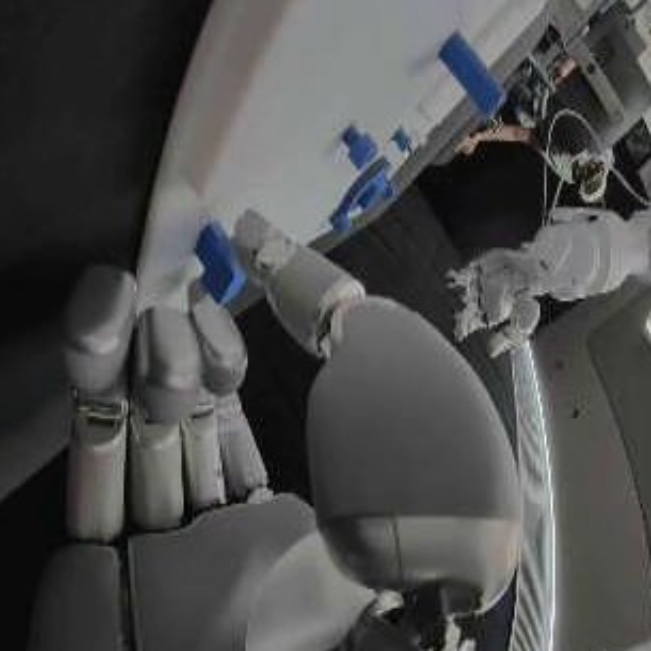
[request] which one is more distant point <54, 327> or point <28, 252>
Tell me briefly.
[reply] Of point <54, 327> and point <28, 252>, the one with the larger depth is point <54, 327>.
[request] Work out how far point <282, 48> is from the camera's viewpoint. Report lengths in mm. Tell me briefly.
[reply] From the lens, point <282, 48> is about 55 mm away.
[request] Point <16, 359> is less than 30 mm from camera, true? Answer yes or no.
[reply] No
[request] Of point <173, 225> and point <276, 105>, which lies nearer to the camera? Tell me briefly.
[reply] Of point <173, 225> and point <276, 105>, the camera is closer to point <276, 105>.
